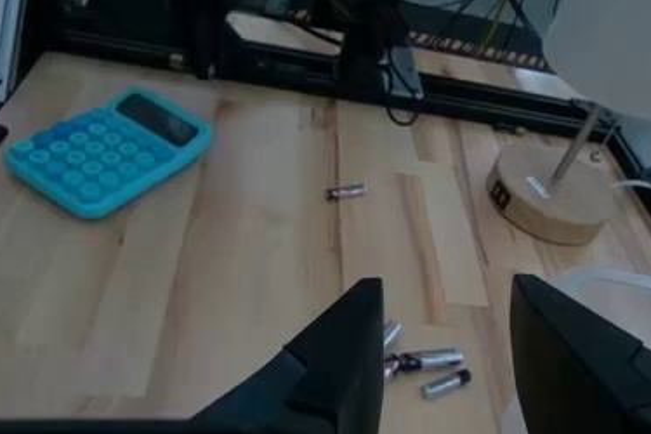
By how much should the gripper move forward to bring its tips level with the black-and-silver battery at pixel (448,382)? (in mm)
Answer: 262 mm.
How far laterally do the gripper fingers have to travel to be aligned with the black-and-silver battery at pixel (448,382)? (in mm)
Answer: Right: 39 mm.
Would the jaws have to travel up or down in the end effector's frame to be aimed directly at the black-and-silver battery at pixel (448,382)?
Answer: Down.
